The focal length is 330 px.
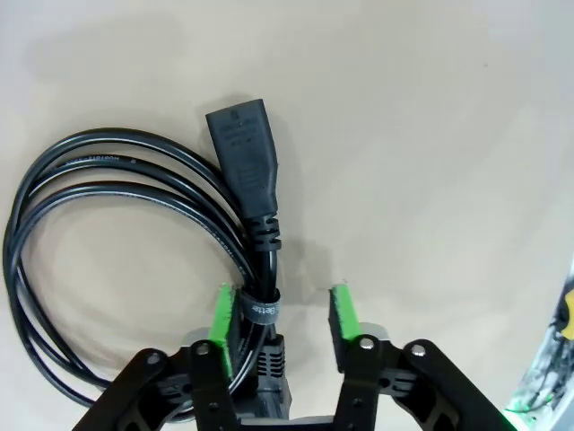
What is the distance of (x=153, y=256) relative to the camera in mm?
148

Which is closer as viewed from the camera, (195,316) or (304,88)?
(304,88)

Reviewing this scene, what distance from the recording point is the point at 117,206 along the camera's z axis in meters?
0.14

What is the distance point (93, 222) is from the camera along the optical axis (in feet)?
0.46

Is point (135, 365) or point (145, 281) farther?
point (145, 281)

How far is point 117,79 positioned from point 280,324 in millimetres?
145

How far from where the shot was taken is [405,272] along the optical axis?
0.546ft

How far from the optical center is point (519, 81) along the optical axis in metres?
0.14

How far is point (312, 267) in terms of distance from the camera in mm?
159

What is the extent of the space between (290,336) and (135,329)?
86mm

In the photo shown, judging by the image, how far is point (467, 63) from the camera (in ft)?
0.43

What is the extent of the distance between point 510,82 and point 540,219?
0.304ft

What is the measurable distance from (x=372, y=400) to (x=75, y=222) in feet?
0.49

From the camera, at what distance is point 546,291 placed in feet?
0.63

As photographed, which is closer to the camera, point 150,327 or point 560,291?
point 150,327

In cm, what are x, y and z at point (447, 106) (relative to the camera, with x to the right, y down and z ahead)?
(7.9, -5.6, 13.9)

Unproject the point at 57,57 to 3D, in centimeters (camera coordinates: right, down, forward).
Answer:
(-10.6, -7.7, 11.1)
